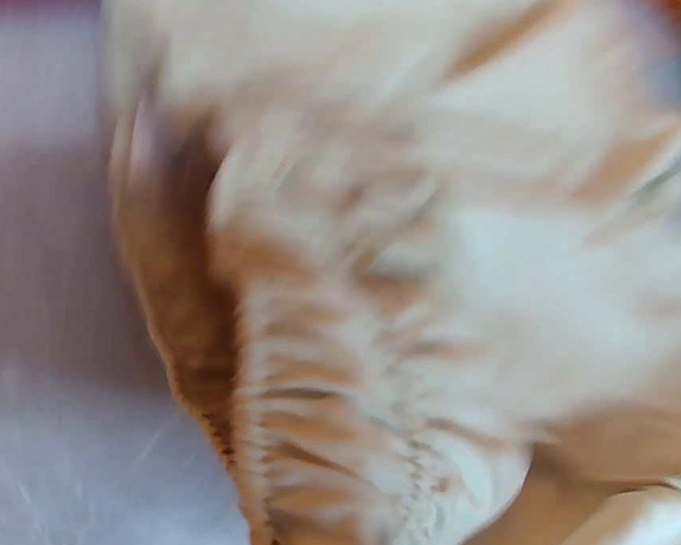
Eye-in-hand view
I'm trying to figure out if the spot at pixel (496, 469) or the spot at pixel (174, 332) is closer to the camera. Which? The spot at pixel (174, 332)
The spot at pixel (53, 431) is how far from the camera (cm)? 17.3 centimeters
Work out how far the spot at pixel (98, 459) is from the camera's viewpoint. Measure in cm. 17.8 centimeters
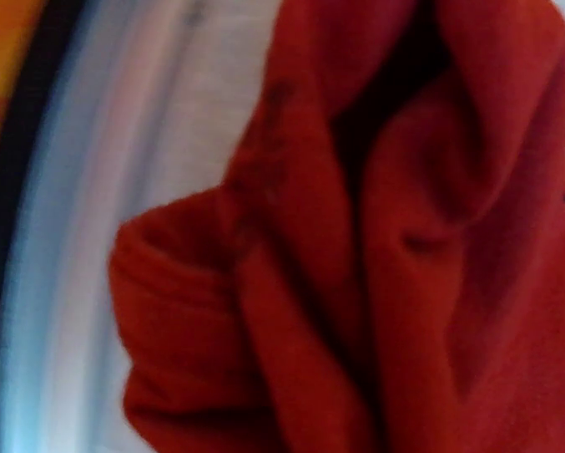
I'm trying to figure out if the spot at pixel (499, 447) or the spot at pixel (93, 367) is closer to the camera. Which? The spot at pixel (499, 447)
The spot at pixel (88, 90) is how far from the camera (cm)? 17.6 centimeters
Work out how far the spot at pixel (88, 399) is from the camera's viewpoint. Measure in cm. 16.8 centimeters
